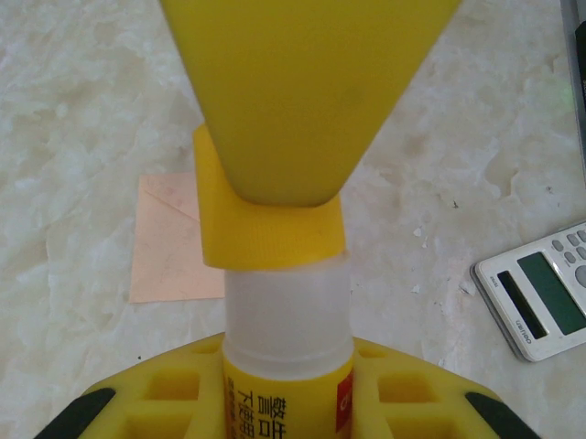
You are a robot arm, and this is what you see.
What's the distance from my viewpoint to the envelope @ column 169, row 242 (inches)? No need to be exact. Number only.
12
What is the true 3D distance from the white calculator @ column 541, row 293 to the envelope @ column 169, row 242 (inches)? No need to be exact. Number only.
11
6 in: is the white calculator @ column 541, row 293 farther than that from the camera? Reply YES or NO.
YES
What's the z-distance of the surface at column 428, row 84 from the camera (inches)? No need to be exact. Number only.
14
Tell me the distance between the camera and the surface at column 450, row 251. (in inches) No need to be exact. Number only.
11
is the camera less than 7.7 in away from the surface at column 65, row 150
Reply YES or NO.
NO
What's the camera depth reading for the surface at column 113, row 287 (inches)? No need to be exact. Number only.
11
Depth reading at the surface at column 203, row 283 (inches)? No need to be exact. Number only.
11
